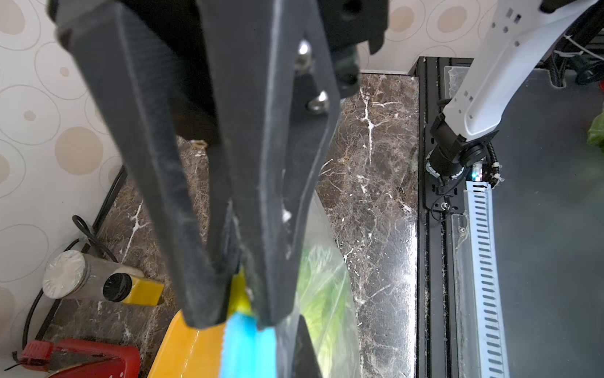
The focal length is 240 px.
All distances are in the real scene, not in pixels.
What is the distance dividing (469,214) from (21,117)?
34.51 inches

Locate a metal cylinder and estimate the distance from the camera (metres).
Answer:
(83, 280), 0.357 metres

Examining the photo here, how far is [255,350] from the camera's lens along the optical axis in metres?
0.06

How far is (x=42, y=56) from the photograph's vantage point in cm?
44.5

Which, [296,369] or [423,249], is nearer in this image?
[296,369]

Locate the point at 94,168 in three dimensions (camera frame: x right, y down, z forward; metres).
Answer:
(-0.518, -0.047, 0.573)

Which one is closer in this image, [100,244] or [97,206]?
[100,244]

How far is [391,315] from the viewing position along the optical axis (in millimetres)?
441

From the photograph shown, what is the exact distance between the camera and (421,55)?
26.90 inches

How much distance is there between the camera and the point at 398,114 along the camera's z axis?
61.4 centimetres

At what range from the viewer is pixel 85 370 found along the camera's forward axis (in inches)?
13.24

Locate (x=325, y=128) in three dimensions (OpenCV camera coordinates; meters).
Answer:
(0.008, -0.020, 0.087)

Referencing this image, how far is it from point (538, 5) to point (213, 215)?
334 mm

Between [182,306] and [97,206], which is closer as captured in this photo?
[182,306]

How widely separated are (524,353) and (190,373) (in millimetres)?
545

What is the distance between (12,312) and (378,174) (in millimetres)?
796

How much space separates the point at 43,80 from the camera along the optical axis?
1.476 feet

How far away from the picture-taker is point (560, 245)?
0.46 m
